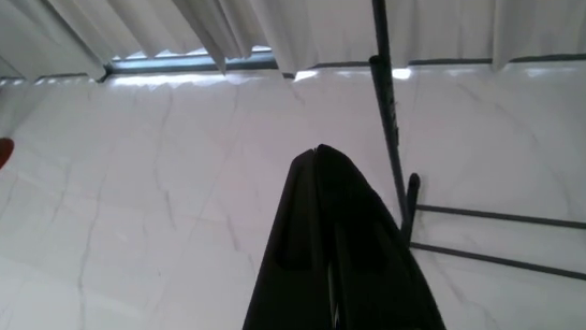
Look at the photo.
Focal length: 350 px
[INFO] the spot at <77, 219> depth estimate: 70.1 in
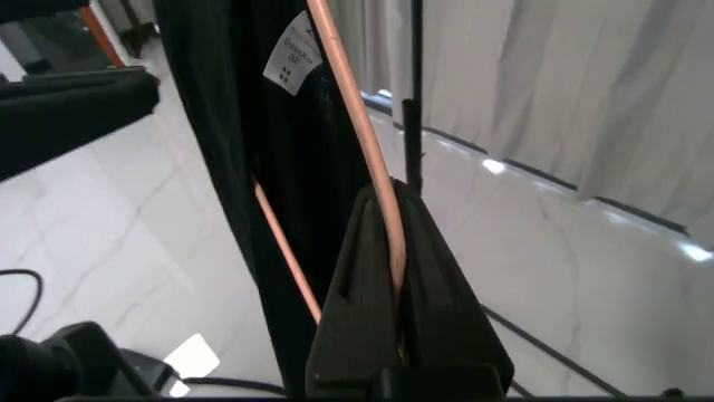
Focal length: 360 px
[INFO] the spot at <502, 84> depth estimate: 59.6 in
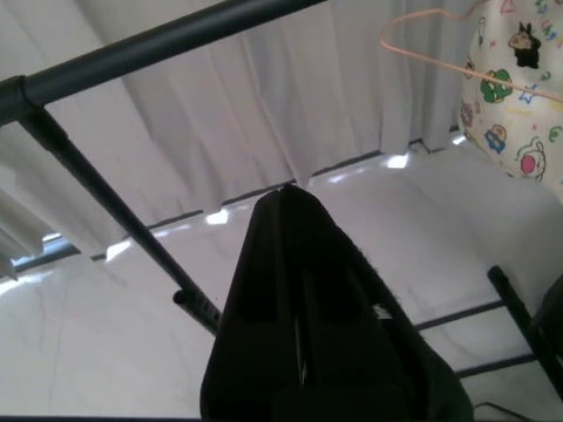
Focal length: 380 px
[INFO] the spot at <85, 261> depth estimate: 65.6 in
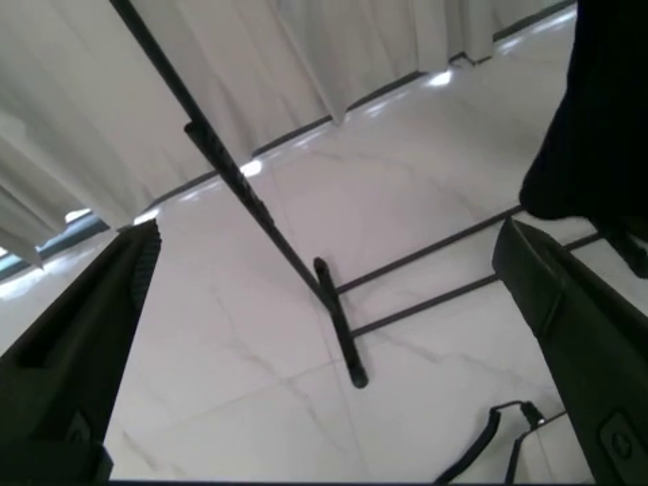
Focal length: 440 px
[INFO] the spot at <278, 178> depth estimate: 65.9 in
